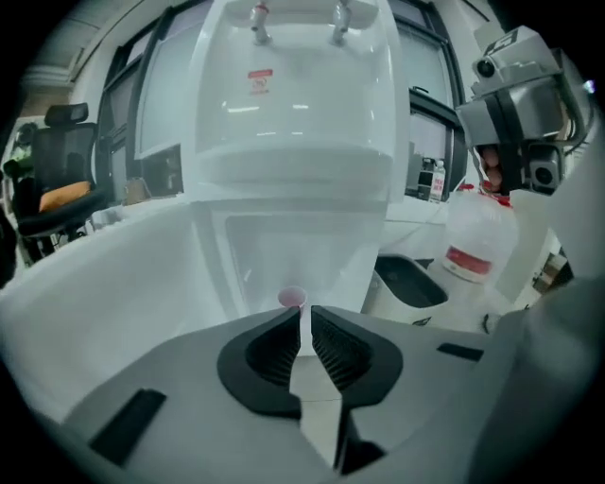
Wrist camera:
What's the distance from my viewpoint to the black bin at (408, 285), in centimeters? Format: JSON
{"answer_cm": 40.7}
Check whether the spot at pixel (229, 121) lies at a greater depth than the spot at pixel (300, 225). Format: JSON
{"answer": false}
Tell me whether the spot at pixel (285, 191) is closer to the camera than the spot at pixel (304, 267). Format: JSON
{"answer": true}
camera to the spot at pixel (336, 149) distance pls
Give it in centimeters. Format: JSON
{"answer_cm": 15.9}
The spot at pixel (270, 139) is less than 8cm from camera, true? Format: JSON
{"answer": false}
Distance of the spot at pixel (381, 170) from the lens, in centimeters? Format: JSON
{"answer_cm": 16.9}
